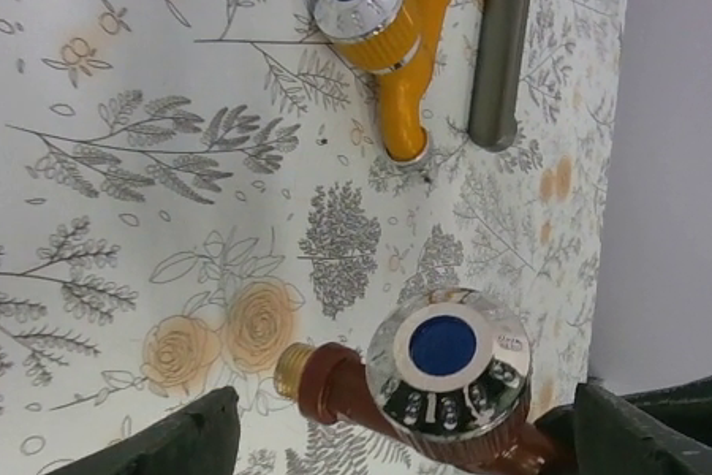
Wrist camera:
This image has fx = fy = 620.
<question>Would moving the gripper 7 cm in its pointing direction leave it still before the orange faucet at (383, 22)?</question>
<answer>yes</answer>
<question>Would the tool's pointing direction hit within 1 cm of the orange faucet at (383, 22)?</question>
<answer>no</answer>
